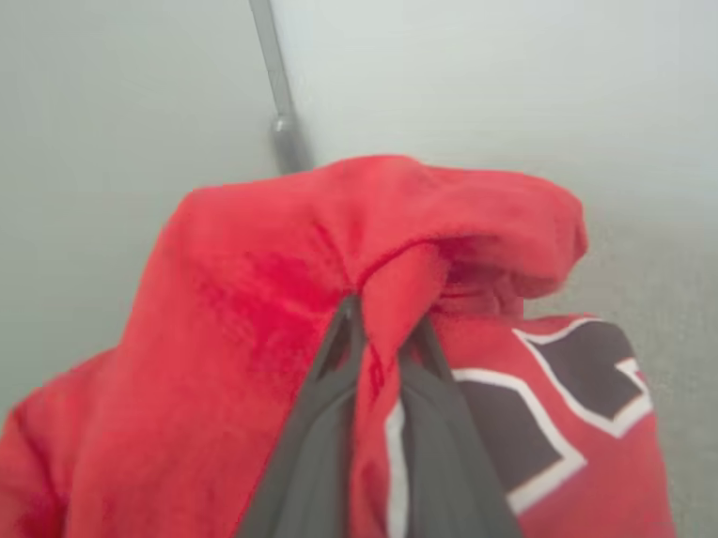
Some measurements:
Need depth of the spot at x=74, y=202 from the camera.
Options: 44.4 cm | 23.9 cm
44.4 cm
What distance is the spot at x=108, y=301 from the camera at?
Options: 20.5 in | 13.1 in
20.5 in
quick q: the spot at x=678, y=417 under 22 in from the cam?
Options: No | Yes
Yes
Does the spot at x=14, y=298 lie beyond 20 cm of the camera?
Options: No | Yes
Yes
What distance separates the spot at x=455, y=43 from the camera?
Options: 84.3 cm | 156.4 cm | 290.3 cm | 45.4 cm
45.4 cm
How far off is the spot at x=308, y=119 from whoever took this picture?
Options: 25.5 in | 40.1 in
25.5 in
